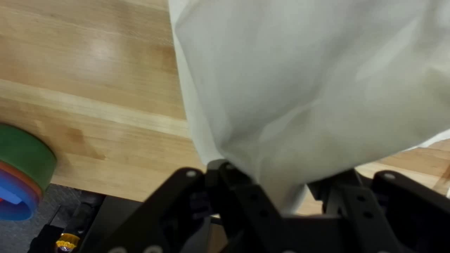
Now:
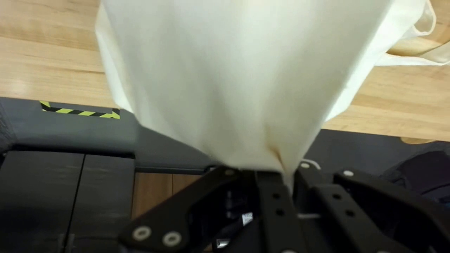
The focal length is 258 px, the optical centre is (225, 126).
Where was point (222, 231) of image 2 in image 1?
on the gripper
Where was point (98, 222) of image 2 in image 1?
out of view
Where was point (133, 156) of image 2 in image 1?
hidden
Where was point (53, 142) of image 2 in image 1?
hidden
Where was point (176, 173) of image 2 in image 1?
hidden
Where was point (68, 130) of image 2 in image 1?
hidden
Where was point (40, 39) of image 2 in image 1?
hidden
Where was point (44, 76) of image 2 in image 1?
hidden
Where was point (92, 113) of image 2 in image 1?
hidden
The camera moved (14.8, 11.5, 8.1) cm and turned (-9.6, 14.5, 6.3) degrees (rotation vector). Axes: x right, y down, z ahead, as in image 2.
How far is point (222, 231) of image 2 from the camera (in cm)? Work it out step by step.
In image 1: it moves with the camera, so can't triangulate
Estimated depth ≈ 11.5 cm
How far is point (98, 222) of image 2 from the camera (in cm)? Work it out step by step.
In image 1: out of view, so can't triangulate
Estimated depth ≈ 191.1 cm
